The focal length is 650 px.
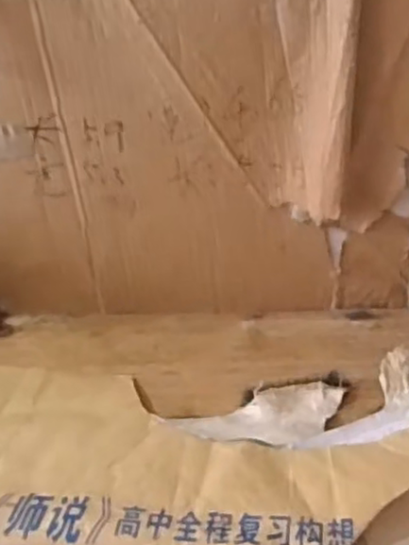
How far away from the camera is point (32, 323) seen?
954 mm

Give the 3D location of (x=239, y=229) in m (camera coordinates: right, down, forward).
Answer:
(0.048, -0.057, 0.867)

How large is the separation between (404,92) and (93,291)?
0.496 metres

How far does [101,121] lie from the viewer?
2.653 feet

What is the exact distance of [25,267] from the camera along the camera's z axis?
934mm

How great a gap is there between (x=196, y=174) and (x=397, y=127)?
250 mm

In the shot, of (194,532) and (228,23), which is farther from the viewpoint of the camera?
(228,23)

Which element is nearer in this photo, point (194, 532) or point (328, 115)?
point (194, 532)

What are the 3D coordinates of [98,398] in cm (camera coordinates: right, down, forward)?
(-12.2, 14.6, 77.3)

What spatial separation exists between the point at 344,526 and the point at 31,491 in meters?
0.294

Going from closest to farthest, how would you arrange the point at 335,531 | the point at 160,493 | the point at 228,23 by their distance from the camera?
the point at 335,531, the point at 160,493, the point at 228,23

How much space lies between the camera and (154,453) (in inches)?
26.44

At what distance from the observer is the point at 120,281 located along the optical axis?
0.925m

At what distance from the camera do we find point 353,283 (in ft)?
2.886

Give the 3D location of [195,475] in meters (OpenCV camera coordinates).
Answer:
(-0.007, 0.196, 0.637)

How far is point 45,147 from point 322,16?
1.221 feet

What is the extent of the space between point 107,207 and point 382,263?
0.372 m

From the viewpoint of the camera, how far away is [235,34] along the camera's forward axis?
73.5 centimetres

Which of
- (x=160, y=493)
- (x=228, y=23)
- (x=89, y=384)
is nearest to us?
(x=160, y=493)

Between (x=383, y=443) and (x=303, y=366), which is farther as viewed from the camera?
(x=303, y=366)

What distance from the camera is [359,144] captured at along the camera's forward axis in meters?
0.776

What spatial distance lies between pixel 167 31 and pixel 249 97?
0.121m

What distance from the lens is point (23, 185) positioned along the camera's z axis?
0.859m
